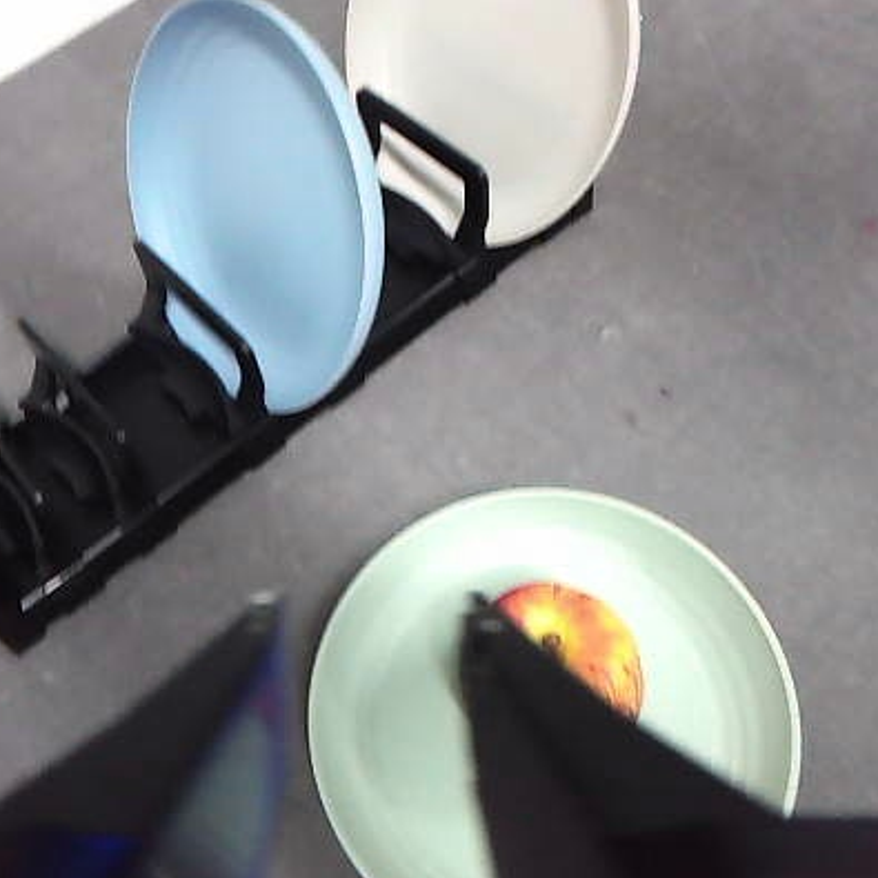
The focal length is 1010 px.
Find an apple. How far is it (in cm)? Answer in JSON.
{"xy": [583, 639], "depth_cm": 40.9}
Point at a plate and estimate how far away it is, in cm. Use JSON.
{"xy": [690, 601], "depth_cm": 44.9}
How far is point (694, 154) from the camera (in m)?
0.610
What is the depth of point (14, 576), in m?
0.498
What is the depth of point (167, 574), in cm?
51.2
